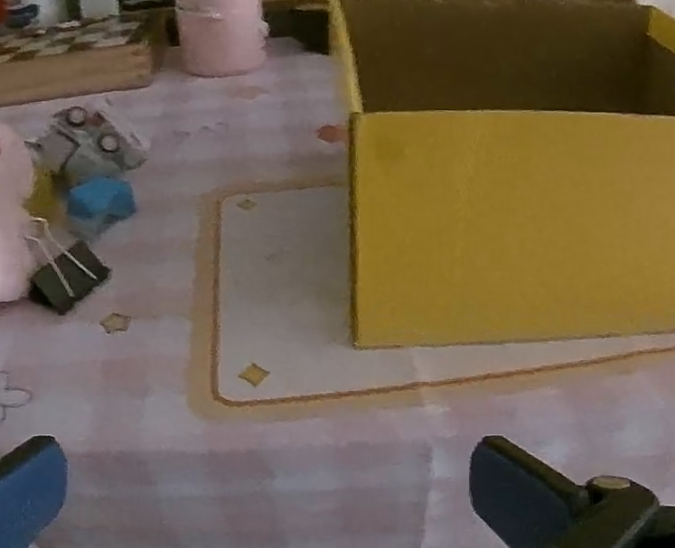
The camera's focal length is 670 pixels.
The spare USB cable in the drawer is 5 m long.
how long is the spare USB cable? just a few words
5 m
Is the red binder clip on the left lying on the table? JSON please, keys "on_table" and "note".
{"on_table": true, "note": "the binder clip is black, not red"}
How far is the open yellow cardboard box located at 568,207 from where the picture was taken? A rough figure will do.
27 cm
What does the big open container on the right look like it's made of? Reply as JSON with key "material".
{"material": "cardboard"}
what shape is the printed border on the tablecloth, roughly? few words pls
rectangle with rounded corners
